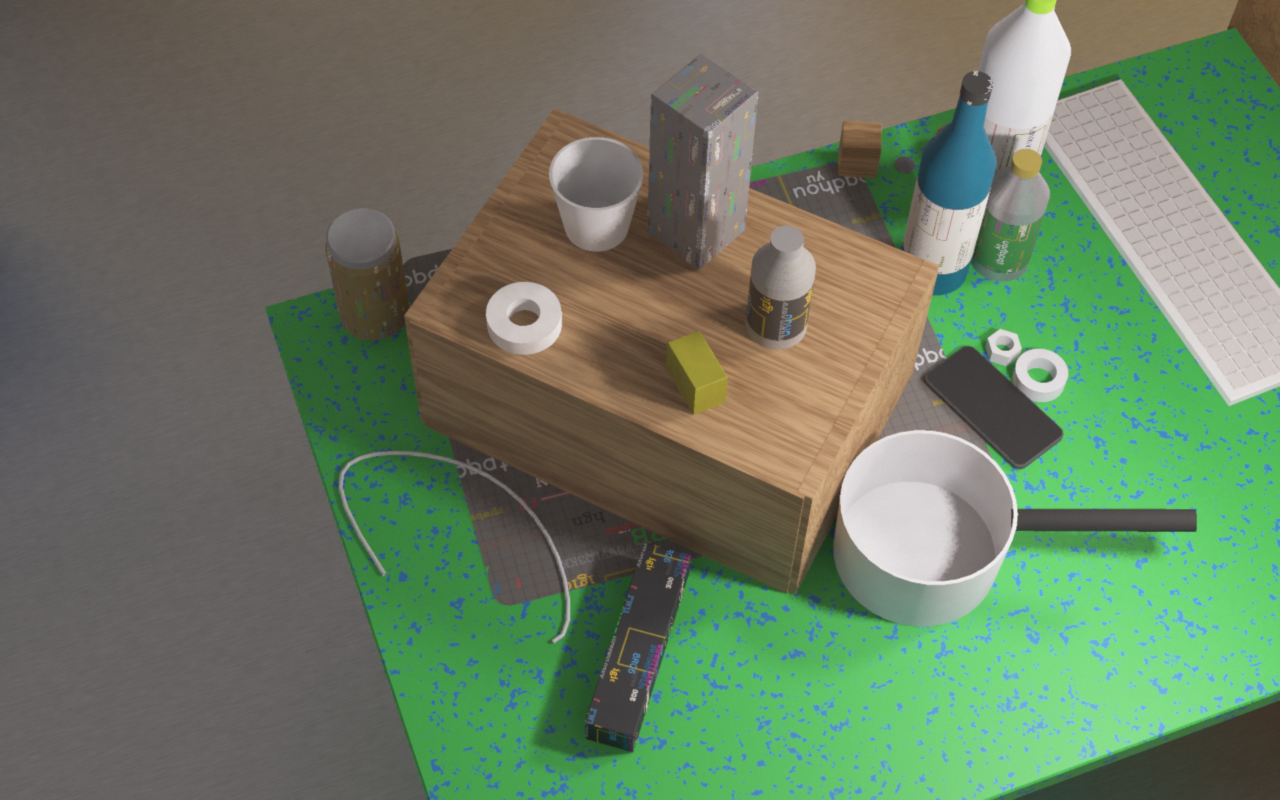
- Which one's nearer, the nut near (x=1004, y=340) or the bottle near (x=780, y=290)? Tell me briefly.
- The bottle, I think.
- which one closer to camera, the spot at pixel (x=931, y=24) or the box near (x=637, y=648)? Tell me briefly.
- The box near (x=637, y=648).
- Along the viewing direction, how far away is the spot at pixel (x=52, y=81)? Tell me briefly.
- Roughly 3.13 m.
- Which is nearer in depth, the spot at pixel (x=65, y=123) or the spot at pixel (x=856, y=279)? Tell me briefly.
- That would be the spot at pixel (x=856, y=279).
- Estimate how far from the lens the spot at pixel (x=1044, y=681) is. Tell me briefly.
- Roughly 1.82 m from the viewpoint.
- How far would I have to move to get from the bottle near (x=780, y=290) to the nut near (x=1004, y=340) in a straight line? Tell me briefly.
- Straight line: 0.41 m.
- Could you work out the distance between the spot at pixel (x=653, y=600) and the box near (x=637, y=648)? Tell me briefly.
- approx 0.05 m
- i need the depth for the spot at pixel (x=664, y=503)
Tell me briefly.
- Looks like 1.84 m.
